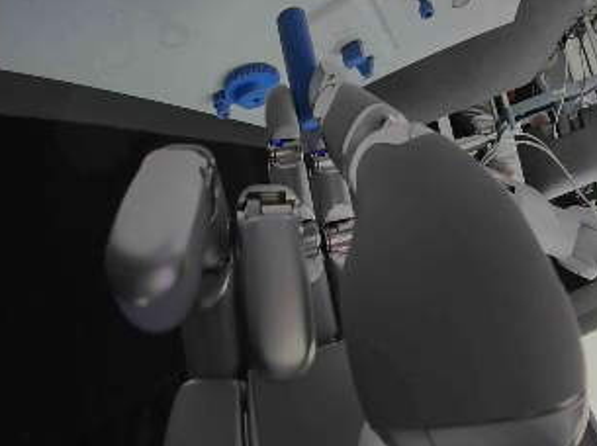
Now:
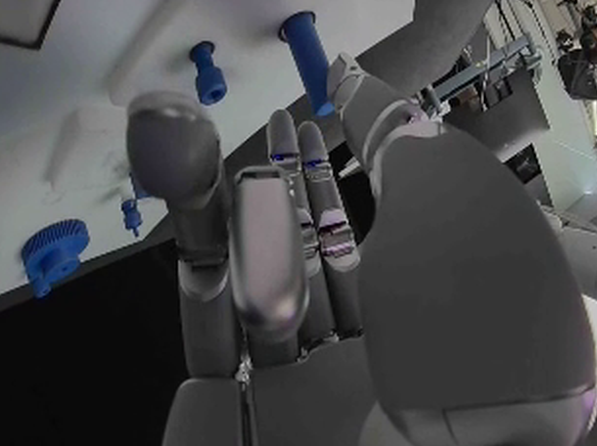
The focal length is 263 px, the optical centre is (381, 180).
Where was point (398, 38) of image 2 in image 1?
[499, 33]
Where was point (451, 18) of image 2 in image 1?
[538, 29]
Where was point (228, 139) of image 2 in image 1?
[384, 64]
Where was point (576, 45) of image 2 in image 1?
out of view
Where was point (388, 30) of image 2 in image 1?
[498, 23]
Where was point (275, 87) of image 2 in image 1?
[429, 35]
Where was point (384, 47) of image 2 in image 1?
[490, 37]
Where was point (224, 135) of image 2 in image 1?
[385, 59]
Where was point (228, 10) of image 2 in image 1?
out of view
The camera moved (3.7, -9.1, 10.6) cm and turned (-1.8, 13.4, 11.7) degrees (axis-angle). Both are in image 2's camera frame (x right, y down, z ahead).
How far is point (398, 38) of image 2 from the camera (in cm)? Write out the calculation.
Match in image 1: (499, 33)
Lens distortion: too large to triangulate
Estimated depth ≈ 25.3 cm
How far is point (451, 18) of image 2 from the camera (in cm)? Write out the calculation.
Match in image 1: (538, 29)
Lens distortion: too large to triangulate
Estimated depth ≈ 27.7 cm
